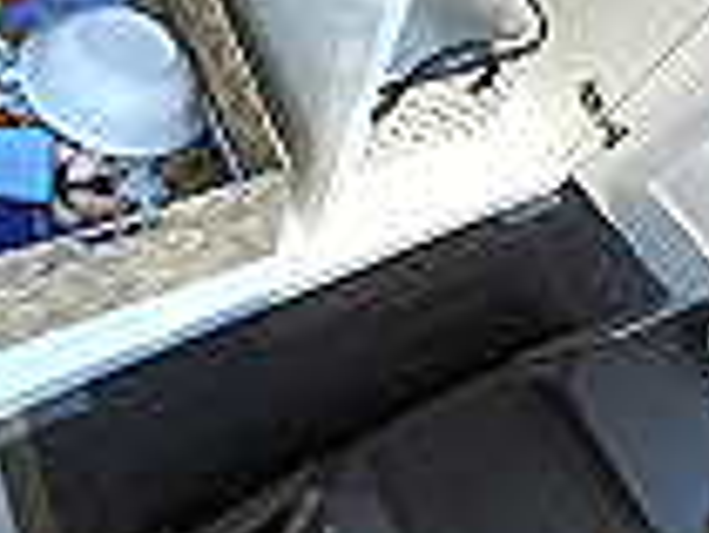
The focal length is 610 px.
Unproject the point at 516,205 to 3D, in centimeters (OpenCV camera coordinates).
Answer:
(24.5, -9.2, 90.0)

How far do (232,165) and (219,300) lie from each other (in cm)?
15.2

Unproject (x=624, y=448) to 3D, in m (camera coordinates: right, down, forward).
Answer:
(0.236, 0.160, 0.514)

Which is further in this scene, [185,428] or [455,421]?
[185,428]

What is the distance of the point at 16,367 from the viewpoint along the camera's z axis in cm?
62.7

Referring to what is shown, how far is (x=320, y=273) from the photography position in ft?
2.455

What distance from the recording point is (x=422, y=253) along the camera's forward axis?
0.845 meters

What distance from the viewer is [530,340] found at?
828 mm

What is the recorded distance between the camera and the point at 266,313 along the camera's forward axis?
77.5 cm

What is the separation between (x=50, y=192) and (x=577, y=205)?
713mm

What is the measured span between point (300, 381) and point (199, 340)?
0.432 ft

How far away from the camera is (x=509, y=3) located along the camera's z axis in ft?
2.392

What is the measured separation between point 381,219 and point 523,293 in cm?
24.6

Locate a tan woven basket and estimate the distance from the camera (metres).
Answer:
(57, 259), 0.491 metres

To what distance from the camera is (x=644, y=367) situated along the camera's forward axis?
1.805 feet

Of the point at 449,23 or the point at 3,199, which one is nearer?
the point at 3,199

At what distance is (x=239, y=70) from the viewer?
560mm
